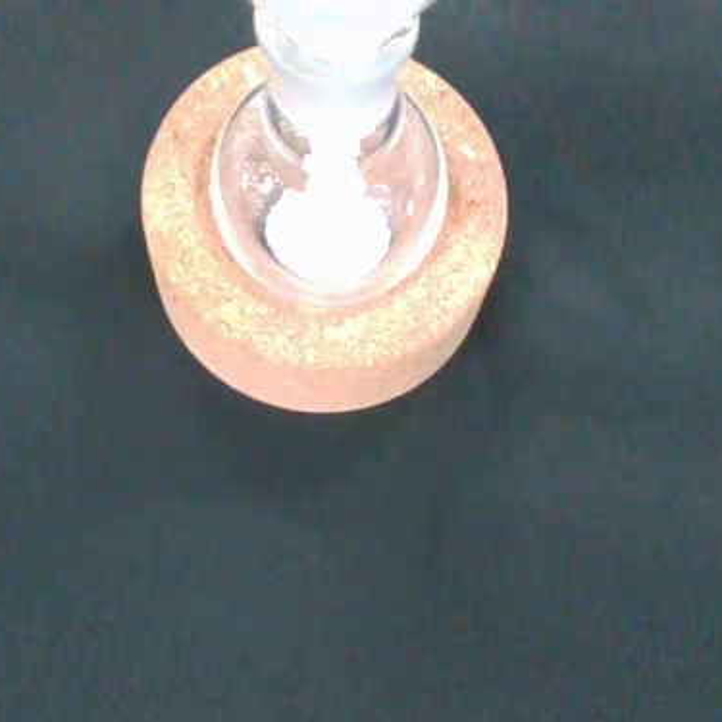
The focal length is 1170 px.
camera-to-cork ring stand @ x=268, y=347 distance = 24.5 centimetres
